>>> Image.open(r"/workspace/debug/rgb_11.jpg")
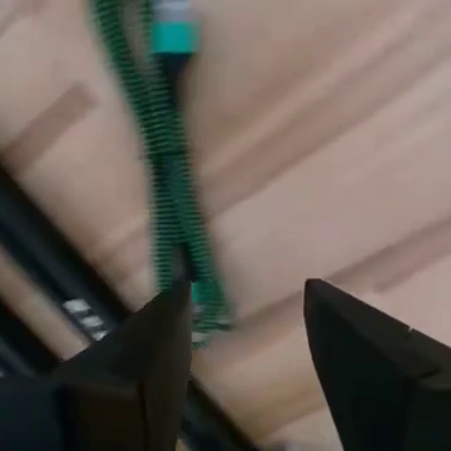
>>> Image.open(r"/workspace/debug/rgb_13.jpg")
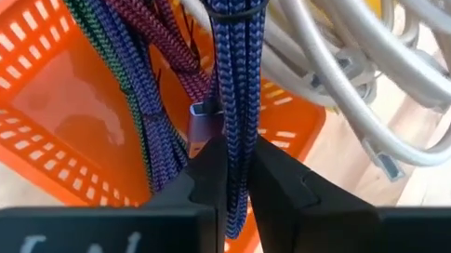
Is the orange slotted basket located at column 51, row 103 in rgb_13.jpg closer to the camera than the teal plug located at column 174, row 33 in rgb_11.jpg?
no
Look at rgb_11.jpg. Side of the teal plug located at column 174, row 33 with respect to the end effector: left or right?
left
